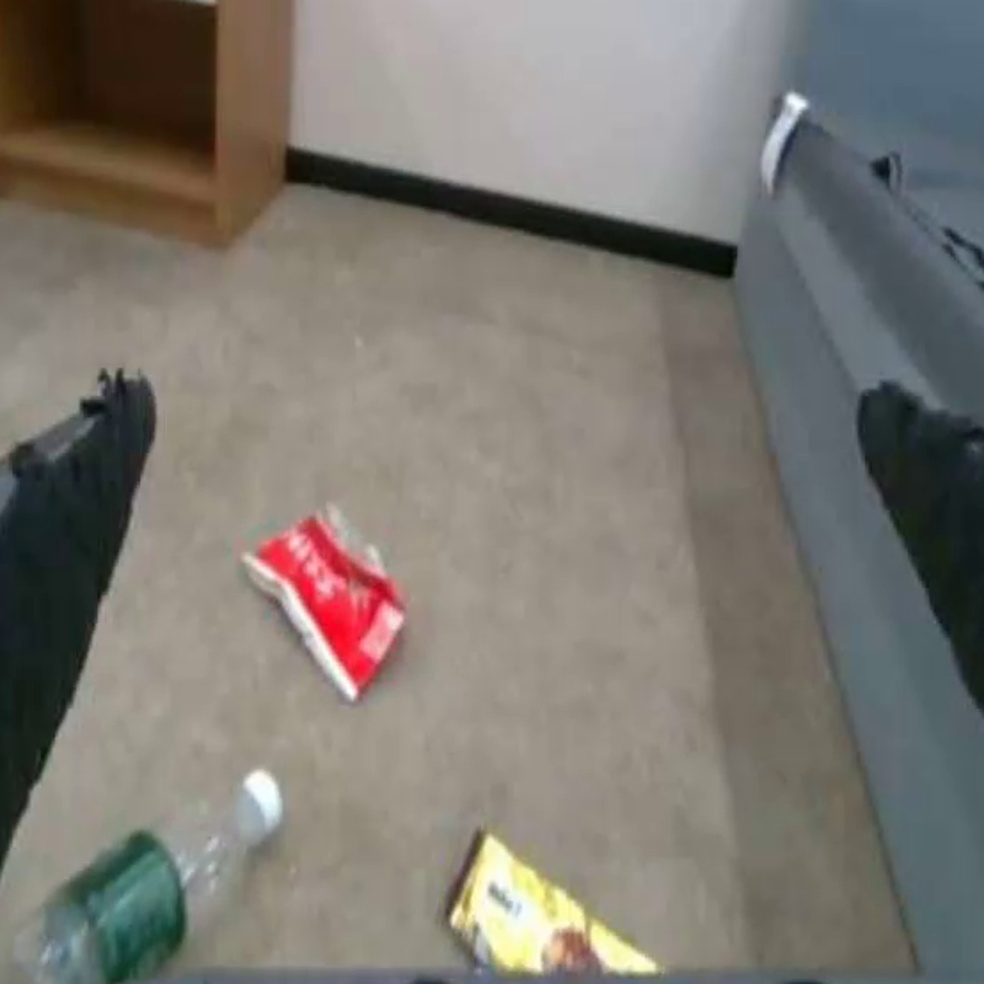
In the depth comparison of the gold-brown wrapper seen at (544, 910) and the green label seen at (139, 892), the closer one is the green label.
